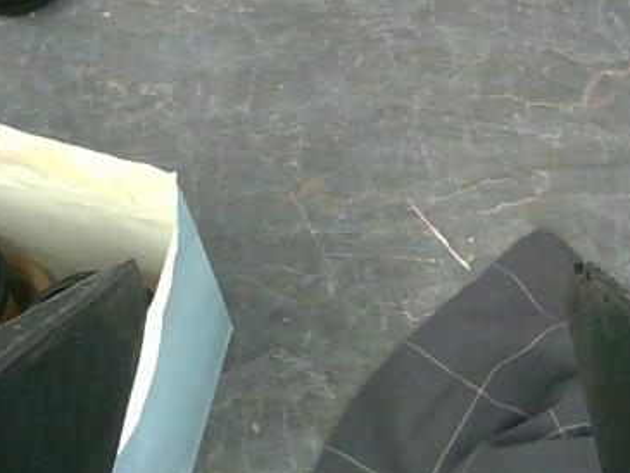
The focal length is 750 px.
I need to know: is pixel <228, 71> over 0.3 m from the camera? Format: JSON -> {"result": true}
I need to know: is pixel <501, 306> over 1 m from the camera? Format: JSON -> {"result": false}
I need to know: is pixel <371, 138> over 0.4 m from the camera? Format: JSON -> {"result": true}
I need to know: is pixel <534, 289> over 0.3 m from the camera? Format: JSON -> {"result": true}
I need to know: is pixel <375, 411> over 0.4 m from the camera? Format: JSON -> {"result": true}
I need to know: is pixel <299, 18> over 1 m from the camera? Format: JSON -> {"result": false}
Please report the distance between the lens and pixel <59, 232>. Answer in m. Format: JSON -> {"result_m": 0.392}
